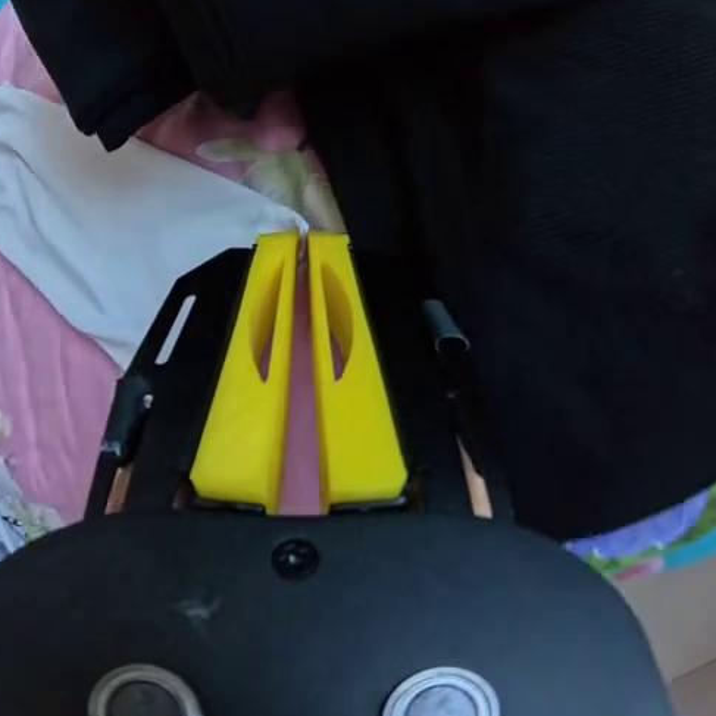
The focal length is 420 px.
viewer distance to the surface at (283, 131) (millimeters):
248
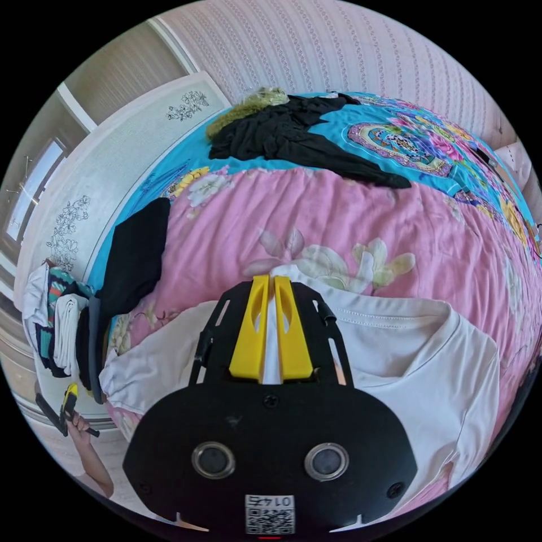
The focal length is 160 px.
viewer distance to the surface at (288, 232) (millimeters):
263
